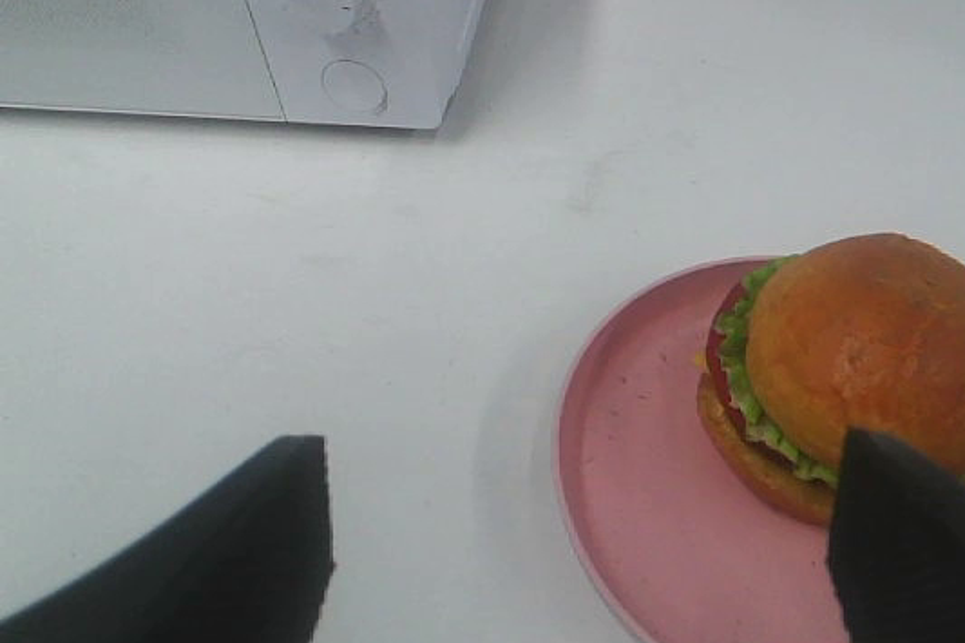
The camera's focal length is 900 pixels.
Which way to the flat pink plate located at (652, 500) from the tool tip, left or right? Right
Is the burger located at (869, 364) on the left or right of the gripper as seen in the photo? Right
How far should the fingers shift up or down, in the wrist frame, to be in line with the flat pink plate located at (652, 500)? Down: 6.1 inches
From the fingertips, how far forward (along the gripper axis) is the burger located at (869, 364)? 6.7 inches
how far ahead along the gripper direction is the flat pink plate located at (652, 500) 8.6 inches
